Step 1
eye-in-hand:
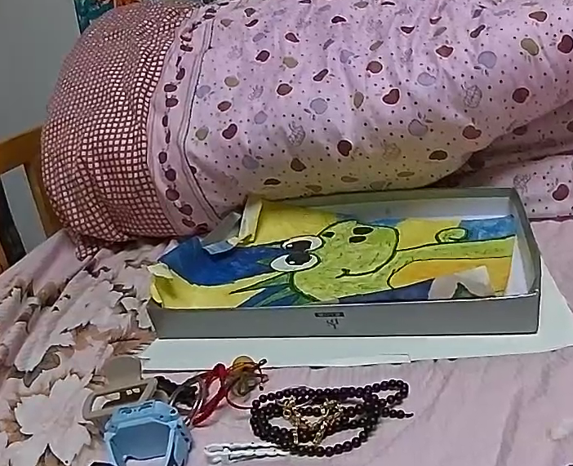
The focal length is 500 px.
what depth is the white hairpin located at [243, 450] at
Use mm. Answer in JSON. {"result_mm": 301}
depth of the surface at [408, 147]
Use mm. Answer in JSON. {"result_mm": 526}
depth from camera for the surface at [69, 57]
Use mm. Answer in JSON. {"result_mm": 799}
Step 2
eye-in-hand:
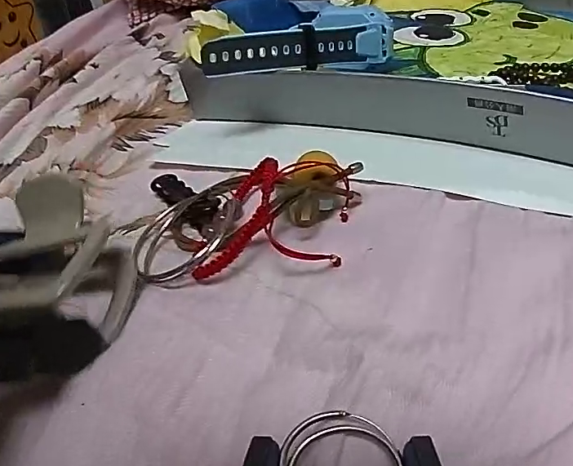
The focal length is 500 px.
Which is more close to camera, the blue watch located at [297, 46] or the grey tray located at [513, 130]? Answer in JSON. {"result": "grey tray"}
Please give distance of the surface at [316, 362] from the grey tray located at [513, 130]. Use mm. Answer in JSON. {"result_mm": 132}
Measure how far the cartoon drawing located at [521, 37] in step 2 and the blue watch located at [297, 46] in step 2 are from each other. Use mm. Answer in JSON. {"result_mm": 178}
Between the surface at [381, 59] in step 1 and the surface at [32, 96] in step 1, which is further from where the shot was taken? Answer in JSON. {"result": "surface at [32, 96] in step 1"}
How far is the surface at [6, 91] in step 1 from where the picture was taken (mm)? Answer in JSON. {"result_mm": 1417}
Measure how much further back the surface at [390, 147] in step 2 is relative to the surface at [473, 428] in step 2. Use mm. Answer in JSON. {"result_mm": 114}
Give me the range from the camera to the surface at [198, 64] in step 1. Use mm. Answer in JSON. {"result_mm": 657}
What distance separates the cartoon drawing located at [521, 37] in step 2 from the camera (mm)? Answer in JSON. {"result_mm": 307}
